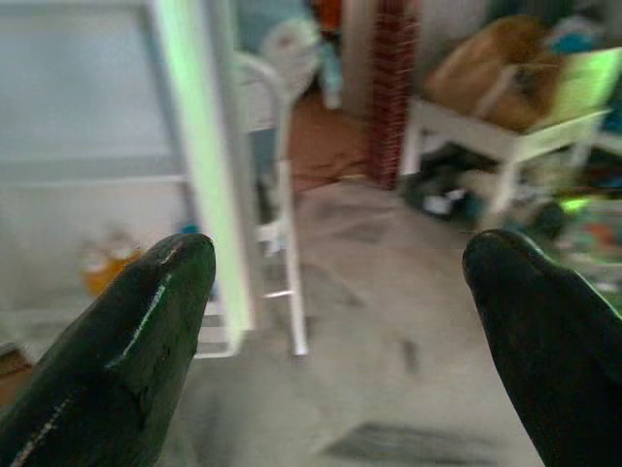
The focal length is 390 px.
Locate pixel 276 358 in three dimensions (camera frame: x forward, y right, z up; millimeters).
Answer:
(989, -80, -329)

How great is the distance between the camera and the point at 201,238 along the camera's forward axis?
9.6 cm

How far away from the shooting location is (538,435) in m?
0.072

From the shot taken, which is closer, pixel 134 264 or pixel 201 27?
pixel 134 264

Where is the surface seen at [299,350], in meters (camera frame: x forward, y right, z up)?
(1.001, -0.021, -0.313)

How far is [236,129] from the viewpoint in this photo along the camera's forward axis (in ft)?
1.528

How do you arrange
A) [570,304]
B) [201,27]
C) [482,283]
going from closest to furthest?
1. [570,304]
2. [482,283]
3. [201,27]

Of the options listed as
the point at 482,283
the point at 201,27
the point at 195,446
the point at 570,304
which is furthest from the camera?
the point at 195,446

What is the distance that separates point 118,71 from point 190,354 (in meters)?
0.467

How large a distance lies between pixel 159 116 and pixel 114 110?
0.180ft

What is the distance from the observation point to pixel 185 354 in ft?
0.268

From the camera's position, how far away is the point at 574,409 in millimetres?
64

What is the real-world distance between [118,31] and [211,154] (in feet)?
0.547

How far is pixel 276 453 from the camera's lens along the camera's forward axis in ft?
2.656

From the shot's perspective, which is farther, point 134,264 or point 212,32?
point 212,32

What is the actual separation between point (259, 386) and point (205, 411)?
13.1 cm

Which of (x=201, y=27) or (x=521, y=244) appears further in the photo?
(x=201, y=27)

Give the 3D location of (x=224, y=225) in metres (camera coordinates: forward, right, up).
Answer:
(0.500, -0.107, 0.004)

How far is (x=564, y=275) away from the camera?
72 millimetres

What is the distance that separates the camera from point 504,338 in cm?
8.1

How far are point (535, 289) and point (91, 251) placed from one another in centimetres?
67.3

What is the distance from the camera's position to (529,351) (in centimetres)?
7.4

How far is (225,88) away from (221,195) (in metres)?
0.123
